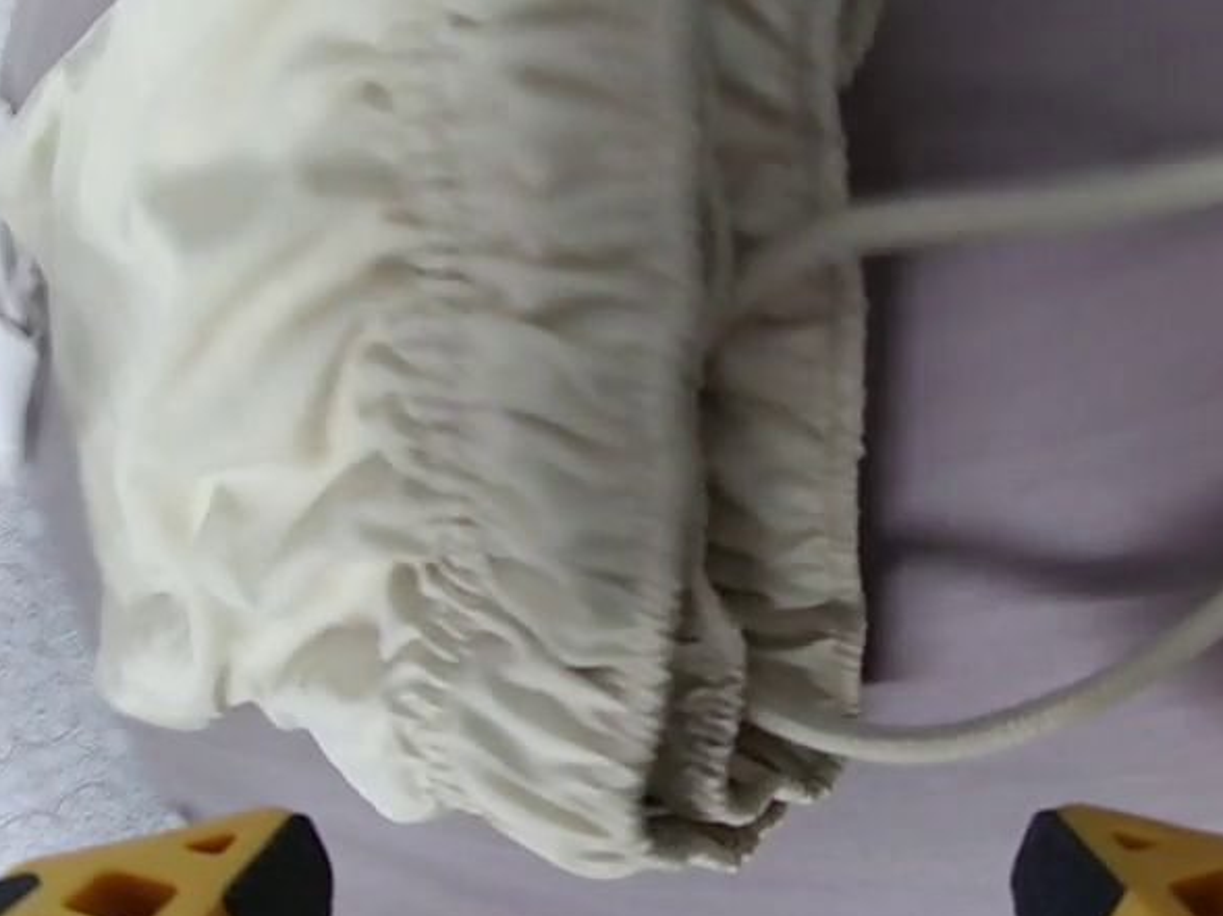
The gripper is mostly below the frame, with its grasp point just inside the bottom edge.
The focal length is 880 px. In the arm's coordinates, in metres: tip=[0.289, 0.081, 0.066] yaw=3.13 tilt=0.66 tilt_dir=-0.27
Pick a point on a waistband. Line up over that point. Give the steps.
Waistband: at (547, 485)
Spot straight below the gripper: (868, 712)
Offset right in the image ≈ -0.030 m
Offset up in the image ≈ 0.038 m
Image right, in the arm's axes = (cos(yaw), sin(yaw)) = (cos(3.13), sin(3.13)) = (-1.000, 0.012)
Image up, in the arm's axes = (-sin(yaw), cos(yaw)) = (-0.012, -1.000)
Move = offset right × image right + offset up × image up = -0.030 × (-1.000, 0.012) + 0.038 × (-0.012, -1.000) = (0.030, -0.038) m
Goal = tip + move = (0.289, 0.081) + (0.030, -0.038) = (0.319, 0.043) m
Distance to move = √(0.030² + (-0.038)²) = 0.048 m
Lined up before the move (within 0.02 m)? 0.048 ≥ 0.02, so no
